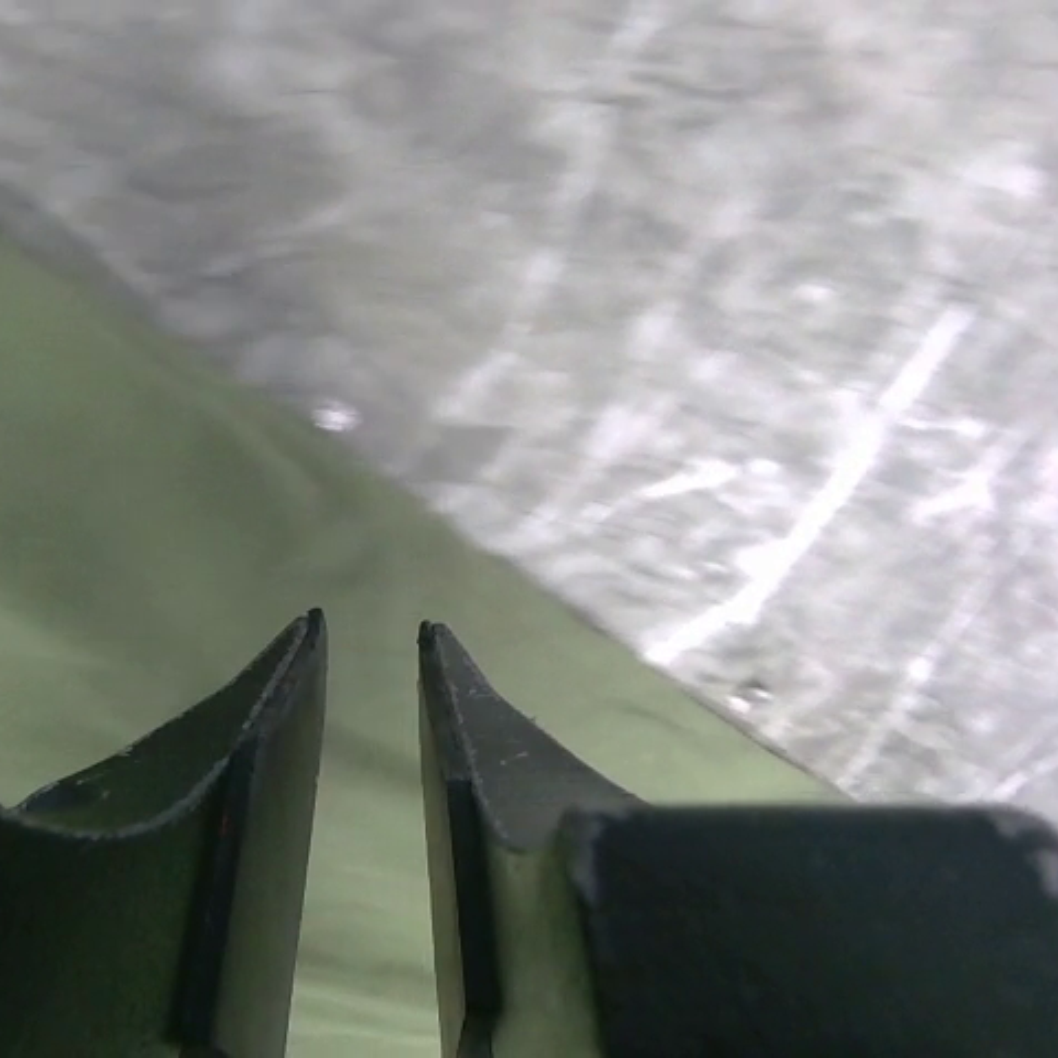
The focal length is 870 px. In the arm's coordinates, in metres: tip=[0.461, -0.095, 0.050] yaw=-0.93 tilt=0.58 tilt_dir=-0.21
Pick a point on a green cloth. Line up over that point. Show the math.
Green cloth: at (3, 530)
Spot straight below the gripper: (303, 547)
Error right in the picture ≈ -0.054 m
Error up in the picture ≈ 0.016 m
Picture right, in the arm's axes = (cos(yaw), sin(yaw)) = (cos(-0.93), sin(-0.93)) = (0.598, -0.802)
Picture up, in the arm's axes = (-sin(yaw), cos(yaw)) = (0.802, 0.598)
Move = error right × picture right + error up × picture up = -0.054 × (0.598, -0.802) + 0.016 × (0.802, 0.598) = (-0.019, 0.053) m
Goal = tip + move = (0.461, -0.095) + (-0.019, 0.053) = (0.442, -0.042) m
Length of the move = √((-0.019)² + 0.053²) = 0.056 m
Already lined up (within 0.02 m)? 0.056 ≥ 0.02, so no
